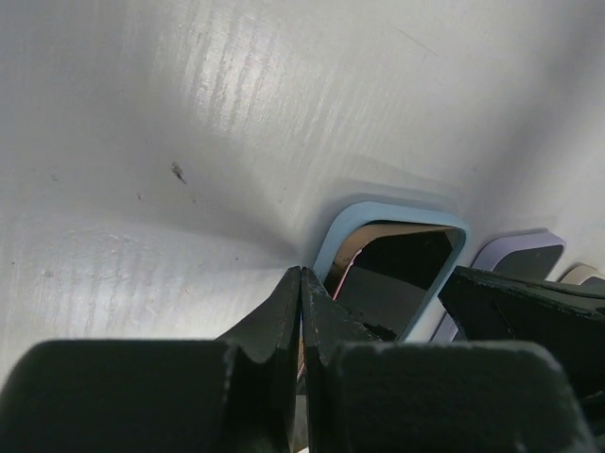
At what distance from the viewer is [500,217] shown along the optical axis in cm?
20.8

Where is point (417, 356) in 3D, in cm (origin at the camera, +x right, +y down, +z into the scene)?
(1.1, 1.1, 3.4)

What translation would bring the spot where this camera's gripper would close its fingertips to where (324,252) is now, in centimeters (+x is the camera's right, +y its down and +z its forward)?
(1.2, -1.1, 0.6)

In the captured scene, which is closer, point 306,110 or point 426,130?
point 306,110

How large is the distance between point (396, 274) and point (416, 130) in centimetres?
6.3

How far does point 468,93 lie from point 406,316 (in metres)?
0.108

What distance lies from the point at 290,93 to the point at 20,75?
69mm

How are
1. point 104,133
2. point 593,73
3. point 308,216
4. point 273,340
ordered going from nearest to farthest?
point 273,340, point 104,133, point 308,216, point 593,73

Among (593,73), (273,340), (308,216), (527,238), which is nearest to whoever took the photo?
(273,340)

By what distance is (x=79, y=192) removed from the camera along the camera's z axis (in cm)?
10.6

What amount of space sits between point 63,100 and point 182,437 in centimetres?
9.4

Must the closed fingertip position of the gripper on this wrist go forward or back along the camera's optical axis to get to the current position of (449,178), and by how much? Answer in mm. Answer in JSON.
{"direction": "forward", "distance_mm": 21}

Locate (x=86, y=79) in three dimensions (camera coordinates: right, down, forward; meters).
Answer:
(-0.053, -0.039, 0.091)

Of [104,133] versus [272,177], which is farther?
[272,177]

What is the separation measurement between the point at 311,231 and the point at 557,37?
0.428 feet

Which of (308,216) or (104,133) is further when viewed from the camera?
(308,216)

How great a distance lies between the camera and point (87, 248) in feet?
0.381

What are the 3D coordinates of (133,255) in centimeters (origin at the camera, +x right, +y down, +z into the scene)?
(-5.5, 0.6, 12.4)

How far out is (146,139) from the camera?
4.15 inches

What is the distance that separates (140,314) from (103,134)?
0.069 meters

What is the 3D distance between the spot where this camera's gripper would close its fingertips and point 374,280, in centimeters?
3.7

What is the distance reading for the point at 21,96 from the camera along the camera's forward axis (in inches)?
3.47

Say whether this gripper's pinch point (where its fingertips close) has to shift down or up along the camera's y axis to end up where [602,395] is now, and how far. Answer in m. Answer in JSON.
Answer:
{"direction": "down", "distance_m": 0.046}

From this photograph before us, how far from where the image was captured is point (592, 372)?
0.500 feet

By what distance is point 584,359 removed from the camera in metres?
0.154

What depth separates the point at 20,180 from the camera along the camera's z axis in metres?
0.098

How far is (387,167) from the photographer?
5.92 inches
